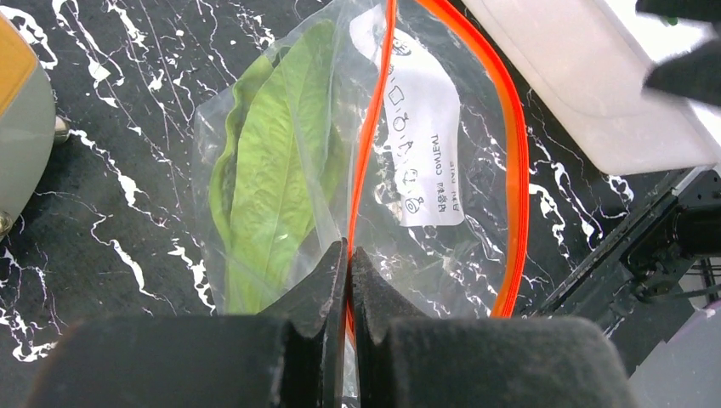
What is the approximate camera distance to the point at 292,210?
34.7 cm

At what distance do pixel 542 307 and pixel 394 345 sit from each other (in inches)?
16.85

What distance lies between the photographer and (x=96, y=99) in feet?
1.052

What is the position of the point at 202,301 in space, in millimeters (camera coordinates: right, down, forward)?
(-133, 82, 321)

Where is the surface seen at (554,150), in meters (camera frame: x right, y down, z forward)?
(0.237, -0.067, 0.431)

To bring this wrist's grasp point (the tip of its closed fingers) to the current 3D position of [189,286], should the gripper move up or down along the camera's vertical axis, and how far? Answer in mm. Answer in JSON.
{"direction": "down", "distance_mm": 51}

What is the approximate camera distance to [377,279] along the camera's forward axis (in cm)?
10.6

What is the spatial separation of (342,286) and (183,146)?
0.918ft

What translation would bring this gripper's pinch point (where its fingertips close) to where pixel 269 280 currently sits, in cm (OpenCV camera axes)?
(-7.5, 4.8, 18.6)

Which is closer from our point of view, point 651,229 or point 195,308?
point 195,308

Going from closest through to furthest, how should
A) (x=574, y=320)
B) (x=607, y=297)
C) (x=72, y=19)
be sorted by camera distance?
(x=574, y=320), (x=72, y=19), (x=607, y=297)

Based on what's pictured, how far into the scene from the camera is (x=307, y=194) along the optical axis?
352 mm

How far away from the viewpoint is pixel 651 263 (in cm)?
43.5

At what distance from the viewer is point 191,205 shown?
0.329 m

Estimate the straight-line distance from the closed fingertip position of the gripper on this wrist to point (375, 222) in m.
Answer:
0.219

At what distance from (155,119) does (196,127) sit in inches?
1.43

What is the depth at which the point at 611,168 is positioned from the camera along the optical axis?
1.366 feet

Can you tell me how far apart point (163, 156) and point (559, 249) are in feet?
1.390

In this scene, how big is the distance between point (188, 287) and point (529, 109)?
0.412 m

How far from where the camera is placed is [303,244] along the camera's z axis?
34.5 cm

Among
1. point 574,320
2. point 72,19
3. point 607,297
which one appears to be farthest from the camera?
point 607,297

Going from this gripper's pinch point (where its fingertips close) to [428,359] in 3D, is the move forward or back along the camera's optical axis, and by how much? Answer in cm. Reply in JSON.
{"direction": "back", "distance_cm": 11.7}

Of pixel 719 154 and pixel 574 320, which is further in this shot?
pixel 719 154

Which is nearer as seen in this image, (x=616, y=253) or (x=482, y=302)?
(x=482, y=302)

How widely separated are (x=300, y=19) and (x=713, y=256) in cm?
53.5

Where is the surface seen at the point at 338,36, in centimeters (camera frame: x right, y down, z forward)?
(-1.6, -18.0, 38.7)

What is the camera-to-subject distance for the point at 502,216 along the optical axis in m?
0.404
